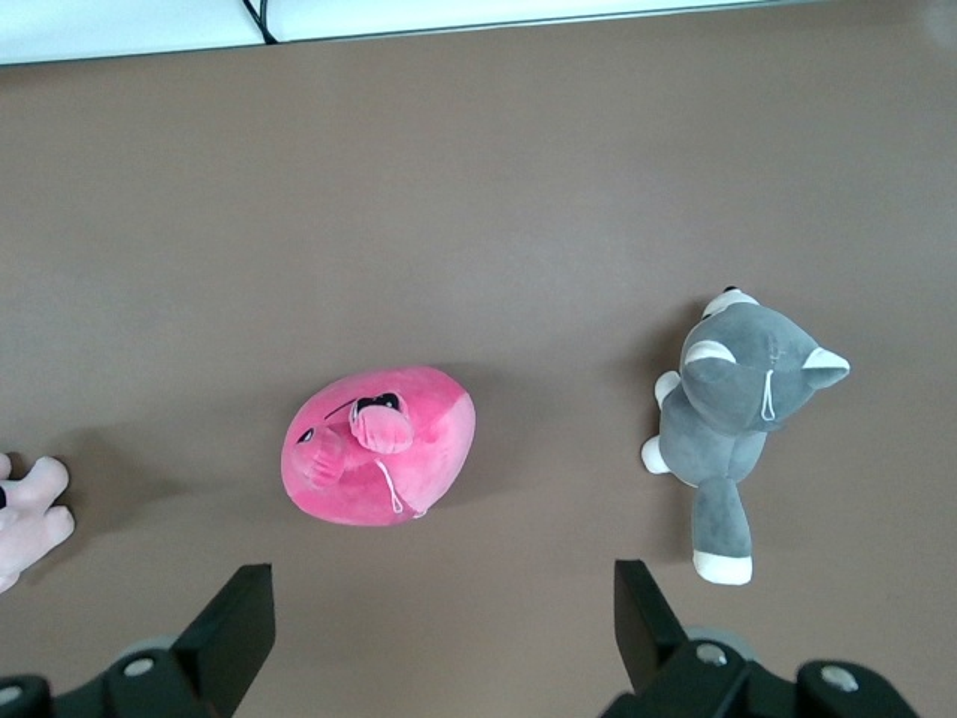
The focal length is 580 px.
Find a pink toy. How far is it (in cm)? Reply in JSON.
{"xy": [377, 445], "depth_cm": 44.9}
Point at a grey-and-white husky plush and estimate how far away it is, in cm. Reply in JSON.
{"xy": [752, 367], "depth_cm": 48.4}
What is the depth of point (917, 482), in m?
0.647
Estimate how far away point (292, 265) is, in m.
0.618
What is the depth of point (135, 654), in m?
0.106
